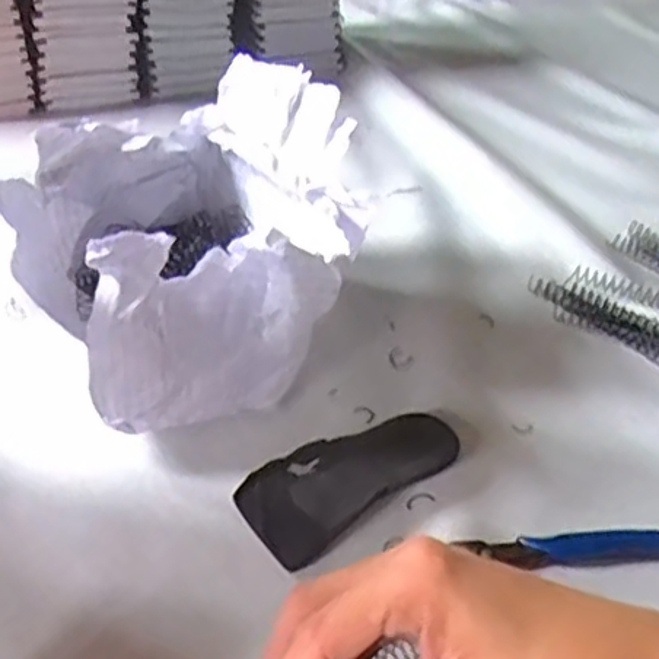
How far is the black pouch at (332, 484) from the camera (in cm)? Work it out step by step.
Edge pixels: (259, 540), (433, 415)
Physical span ≈ 11.5 cm
Span in the image = √((433 - 259)² + (540 - 415)²) = 214 px
Focal length ≈ 850 px
Depth = focal length × physical span / span in the image = 850 × 11.5 / 214 = 45.7 cm
